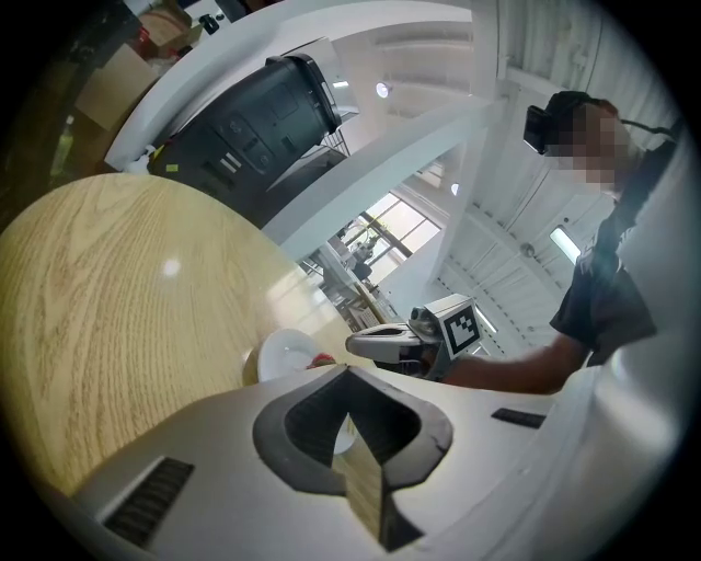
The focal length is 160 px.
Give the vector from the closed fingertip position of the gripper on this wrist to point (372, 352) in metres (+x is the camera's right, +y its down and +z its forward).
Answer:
(0.021, 0.043, 0.097)

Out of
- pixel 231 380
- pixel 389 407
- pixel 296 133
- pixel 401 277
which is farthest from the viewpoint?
pixel 401 277

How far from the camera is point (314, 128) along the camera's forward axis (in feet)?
2.196

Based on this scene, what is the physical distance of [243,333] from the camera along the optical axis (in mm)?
140

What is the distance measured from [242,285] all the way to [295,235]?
0.606m

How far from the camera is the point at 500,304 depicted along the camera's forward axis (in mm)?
2829

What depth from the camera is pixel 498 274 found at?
7.790 feet

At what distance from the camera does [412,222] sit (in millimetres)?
3528

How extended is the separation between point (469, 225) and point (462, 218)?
0.498 feet

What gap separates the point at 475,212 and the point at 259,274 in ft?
8.875

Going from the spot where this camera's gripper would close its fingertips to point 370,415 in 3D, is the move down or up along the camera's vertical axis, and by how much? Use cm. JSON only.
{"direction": "down", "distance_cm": 2.3}

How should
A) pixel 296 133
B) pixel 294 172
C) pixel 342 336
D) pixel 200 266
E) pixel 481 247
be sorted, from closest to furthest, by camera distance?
pixel 200 266
pixel 342 336
pixel 296 133
pixel 294 172
pixel 481 247

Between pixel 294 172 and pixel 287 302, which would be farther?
pixel 294 172

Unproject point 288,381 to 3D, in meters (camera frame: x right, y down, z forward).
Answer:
(-0.033, 0.055, 0.077)

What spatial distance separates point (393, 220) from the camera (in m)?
3.663

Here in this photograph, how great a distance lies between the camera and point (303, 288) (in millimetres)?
378

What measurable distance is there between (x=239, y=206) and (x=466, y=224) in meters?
2.996

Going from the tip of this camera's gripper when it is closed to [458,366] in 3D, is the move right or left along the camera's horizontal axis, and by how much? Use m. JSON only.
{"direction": "right", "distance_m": 0.148}

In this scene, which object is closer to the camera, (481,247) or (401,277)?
(481,247)

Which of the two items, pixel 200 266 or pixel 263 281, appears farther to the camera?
pixel 263 281

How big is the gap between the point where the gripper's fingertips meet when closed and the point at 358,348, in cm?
11.0

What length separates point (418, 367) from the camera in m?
0.201

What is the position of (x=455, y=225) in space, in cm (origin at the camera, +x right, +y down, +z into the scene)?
(177.7, -92.6, 248.4)

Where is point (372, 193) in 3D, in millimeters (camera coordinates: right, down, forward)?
(113, -444, 794)

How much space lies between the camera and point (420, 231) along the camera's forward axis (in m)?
3.483

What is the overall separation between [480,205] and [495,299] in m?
2.229

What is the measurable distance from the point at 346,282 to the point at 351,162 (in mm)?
617
